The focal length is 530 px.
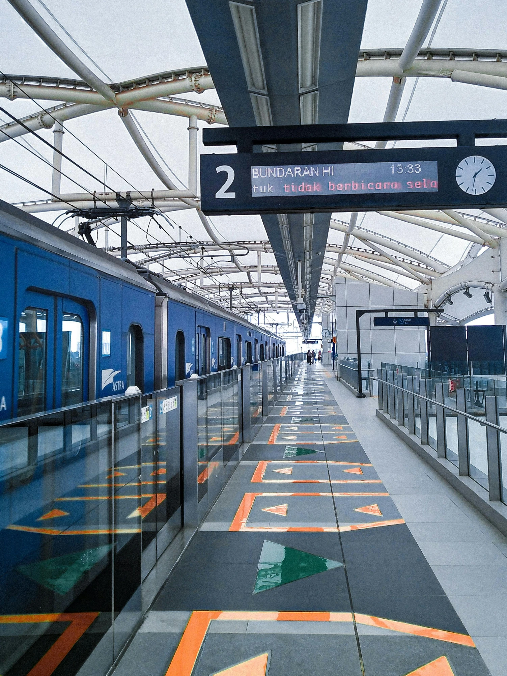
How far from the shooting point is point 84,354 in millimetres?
6122

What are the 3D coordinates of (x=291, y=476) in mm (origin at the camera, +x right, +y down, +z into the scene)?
(550, 1976, 7620)

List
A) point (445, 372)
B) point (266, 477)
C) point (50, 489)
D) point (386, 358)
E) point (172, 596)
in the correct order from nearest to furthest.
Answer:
point (50, 489) < point (172, 596) < point (266, 477) < point (445, 372) < point (386, 358)

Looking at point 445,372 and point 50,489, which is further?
point 445,372

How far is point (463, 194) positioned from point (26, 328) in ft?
14.4

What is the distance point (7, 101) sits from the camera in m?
13.6

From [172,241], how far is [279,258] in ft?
47.4

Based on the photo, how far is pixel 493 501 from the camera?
18.3 ft

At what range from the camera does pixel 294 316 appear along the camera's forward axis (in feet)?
255

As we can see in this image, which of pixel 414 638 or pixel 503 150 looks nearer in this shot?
pixel 414 638

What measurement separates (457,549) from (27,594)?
3799 millimetres

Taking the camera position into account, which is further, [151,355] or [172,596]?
[151,355]

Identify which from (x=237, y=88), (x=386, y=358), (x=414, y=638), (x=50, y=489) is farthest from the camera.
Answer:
(x=386, y=358)

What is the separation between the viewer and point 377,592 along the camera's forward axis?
3.94 m

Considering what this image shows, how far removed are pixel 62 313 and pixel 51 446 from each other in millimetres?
3411

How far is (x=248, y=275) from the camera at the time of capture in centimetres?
4179

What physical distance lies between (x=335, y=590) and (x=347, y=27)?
15.5 ft

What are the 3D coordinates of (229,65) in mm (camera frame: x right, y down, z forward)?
(-251, -2811, 5377)

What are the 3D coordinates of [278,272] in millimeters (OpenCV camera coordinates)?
(1885, -5020, 40398)

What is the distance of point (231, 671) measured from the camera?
2.97 metres

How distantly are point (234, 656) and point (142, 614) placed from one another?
81 centimetres

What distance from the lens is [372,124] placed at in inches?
214

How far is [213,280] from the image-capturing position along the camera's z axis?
44720 millimetres
